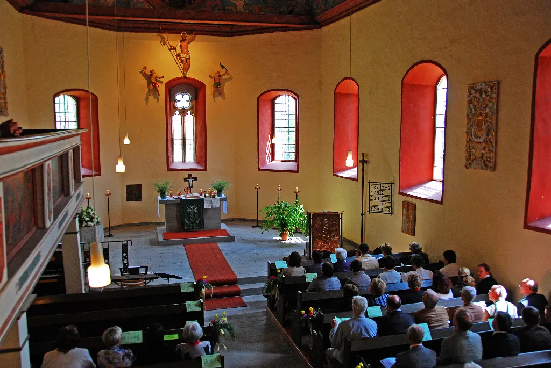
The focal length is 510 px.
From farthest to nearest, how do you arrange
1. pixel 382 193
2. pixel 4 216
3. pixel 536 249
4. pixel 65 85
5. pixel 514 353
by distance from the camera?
pixel 65 85
pixel 382 193
pixel 536 249
pixel 514 353
pixel 4 216

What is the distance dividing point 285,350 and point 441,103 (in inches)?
265

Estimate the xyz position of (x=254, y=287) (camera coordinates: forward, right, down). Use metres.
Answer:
(10.84, -0.45, 2.22)

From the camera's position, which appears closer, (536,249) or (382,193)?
(536,249)

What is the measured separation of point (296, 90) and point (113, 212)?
275 inches

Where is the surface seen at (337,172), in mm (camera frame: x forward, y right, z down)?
(14953, 1834, -349)

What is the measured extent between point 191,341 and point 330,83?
10.6 m

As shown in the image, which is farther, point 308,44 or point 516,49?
point 308,44

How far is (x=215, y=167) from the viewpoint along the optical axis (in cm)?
1702

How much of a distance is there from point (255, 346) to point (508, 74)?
596 centimetres

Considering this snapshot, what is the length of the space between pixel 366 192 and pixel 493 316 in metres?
6.56

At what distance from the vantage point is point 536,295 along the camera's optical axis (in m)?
6.98

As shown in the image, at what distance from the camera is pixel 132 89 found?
16.0 m

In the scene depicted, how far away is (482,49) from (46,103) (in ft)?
37.6

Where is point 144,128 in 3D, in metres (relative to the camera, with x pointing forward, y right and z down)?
(16.30, -4.21, -1.80)

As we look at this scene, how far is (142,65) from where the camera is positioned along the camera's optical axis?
15.9 metres

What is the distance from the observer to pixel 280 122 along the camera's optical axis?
16766mm

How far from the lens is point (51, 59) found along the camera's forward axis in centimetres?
1425

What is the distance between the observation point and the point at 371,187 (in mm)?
12742

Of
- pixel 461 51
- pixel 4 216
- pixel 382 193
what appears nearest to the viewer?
pixel 4 216

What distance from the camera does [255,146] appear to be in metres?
16.8

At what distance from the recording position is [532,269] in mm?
7691

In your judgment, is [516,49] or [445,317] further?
[516,49]
